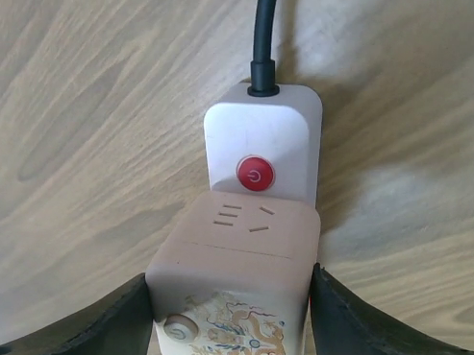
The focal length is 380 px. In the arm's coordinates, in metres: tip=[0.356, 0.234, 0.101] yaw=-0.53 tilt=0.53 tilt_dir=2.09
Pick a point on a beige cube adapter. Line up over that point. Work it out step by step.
Beige cube adapter: pixel (228, 277)
Where the gripper would land: (232, 281)
Offset right in the picture ≈ 0.008 m
Offset up in the picture ≈ 0.018 m
Picture right, in the arm's axes = (cos(yaw), sin(yaw)) = (cos(-0.53), sin(-0.53)) = (0.863, -0.506)
Picture up, in the arm's axes = (-sin(yaw), cos(yaw)) = (0.506, 0.863)
Move = offset right × picture right + offset up × picture up = 0.008 × (0.863, -0.506) + 0.018 × (0.506, 0.863) = (0.016, 0.011) m
Target = tip + move = (0.356, 0.234) + (0.016, 0.011) = (0.372, 0.245) m
Distance to move = √(0.016² + 0.011²) = 0.019 m
Lined up already (within 0.02 m)? 0.019 < 0.02, so yes
